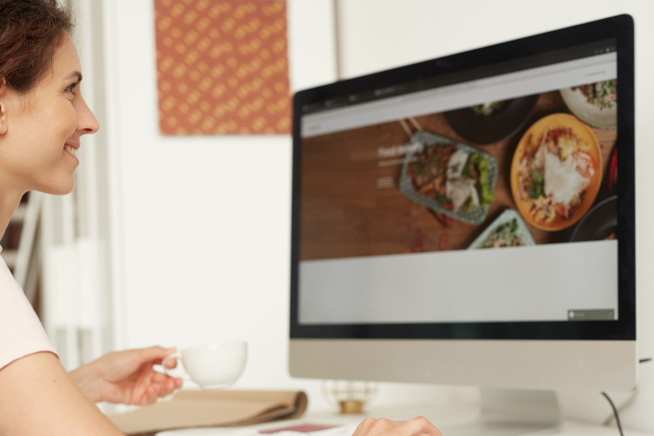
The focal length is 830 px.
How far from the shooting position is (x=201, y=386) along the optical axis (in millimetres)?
1220

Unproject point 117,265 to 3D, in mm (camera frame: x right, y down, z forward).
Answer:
(-472, 107, 1855)

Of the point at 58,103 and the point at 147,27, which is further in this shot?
the point at 147,27

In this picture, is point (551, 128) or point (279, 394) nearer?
point (551, 128)

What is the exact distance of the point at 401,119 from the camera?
4.05 ft

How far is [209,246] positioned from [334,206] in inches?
26.1

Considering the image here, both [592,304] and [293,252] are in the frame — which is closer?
[592,304]

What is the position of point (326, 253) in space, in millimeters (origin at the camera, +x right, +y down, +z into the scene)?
(-1, 57, 1324)

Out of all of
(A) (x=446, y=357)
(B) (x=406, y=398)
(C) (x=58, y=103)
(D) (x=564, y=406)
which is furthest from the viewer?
(B) (x=406, y=398)

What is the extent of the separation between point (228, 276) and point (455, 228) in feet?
2.85

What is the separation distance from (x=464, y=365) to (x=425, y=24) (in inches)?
33.8

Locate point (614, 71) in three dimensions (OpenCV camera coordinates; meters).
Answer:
(0.34, -0.17, 1.01)

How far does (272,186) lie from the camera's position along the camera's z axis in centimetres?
197

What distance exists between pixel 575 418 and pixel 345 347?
0.38 metres

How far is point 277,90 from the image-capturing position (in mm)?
1995

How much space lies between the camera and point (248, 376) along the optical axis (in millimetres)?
1880

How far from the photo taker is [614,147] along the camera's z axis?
3.26 ft

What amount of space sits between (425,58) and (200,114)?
1.76 feet

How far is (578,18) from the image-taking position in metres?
1.32

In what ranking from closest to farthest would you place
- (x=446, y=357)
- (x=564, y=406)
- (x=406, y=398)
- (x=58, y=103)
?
(x=58, y=103)
(x=446, y=357)
(x=564, y=406)
(x=406, y=398)

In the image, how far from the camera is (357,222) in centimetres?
128

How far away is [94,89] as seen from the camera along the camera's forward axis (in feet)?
6.72

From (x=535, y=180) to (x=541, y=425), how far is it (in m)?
0.37
